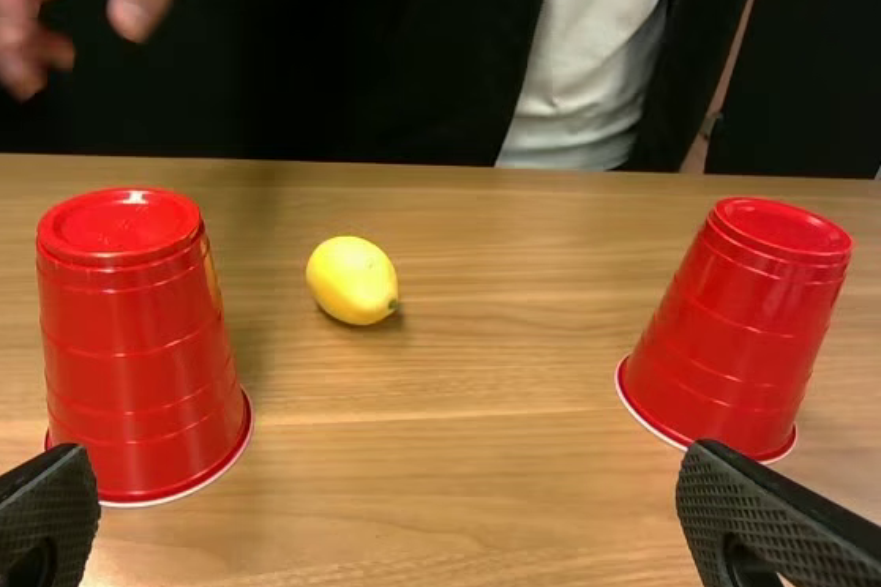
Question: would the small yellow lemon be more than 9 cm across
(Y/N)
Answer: N

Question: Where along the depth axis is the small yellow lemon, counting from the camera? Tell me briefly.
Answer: Roughly 36.2 cm.

